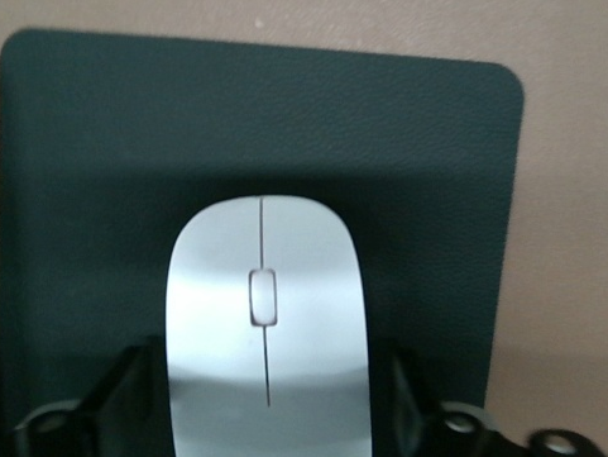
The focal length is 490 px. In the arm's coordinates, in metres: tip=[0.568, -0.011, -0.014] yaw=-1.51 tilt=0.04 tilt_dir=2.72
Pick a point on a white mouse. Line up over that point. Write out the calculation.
White mouse: at (266, 327)
Going straight down, the gripper lands at: (270, 365)
Gap right in the picture ≈ 0.003 m
Gap up in the picture ≈ 0.027 m
Picture right, in the arm's axes = (cos(yaw), sin(yaw)) = (cos(-1.51), sin(-1.51)) = (0.061, -0.998)
Picture up, in the arm's axes = (-sin(yaw), cos(yaw)) = (0.998, 0.061)
Move = gap right × picture right + gap up × picture up = 0.003 × (0.061, -0.998) + 0.027 × (0.998, 0.061) = (0.027, -0.001) m
New position = tip + move = (0.568, -0.011) + (0.027, -0.001) = (0.595, -0.012) m
Distance to move = √(0.027² + (-0.001)²) = 0.027 m
Lined up to begin with (within 0.02 m)? 0.027 ≥ 0.02, so no
